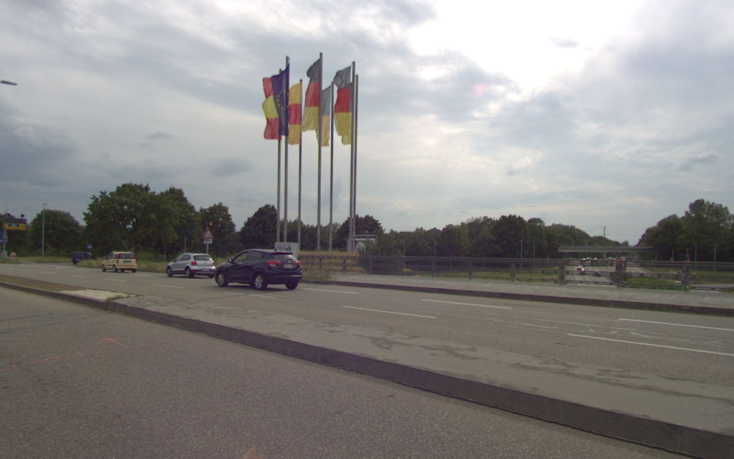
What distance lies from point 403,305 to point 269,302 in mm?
3347

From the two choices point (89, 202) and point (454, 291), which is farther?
point (89, 202)

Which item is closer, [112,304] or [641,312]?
[112,304]

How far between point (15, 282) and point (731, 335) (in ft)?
69.0

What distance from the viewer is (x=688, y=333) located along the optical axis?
8.57m

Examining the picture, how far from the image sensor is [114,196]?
71.9 m

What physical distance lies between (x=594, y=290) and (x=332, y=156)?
3919 cm

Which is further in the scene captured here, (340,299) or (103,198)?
(103,198)

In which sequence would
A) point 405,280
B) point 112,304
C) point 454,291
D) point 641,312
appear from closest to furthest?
point 112,304 < point 641,312 < point 454,291 < point 405,280

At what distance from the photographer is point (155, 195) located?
7459 centimetres

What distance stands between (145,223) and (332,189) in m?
36.0

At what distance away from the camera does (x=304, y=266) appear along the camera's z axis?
17.1 metres

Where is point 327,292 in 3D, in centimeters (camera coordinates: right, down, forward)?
(-133, 206, 1592)

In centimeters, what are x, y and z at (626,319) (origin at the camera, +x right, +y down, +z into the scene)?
(560, 189, 1034)

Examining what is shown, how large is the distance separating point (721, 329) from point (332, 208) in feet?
147

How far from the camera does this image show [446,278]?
22818 mm

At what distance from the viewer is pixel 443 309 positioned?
11.4m

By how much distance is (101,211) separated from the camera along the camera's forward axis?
233 feet

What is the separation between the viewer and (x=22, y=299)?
38.3ft

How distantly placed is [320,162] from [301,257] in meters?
28.6

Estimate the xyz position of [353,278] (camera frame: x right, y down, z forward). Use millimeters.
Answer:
(-643, 2276, 22412)

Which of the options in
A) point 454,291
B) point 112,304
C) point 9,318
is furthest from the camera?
point 454,291

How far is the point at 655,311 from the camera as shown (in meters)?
12.6
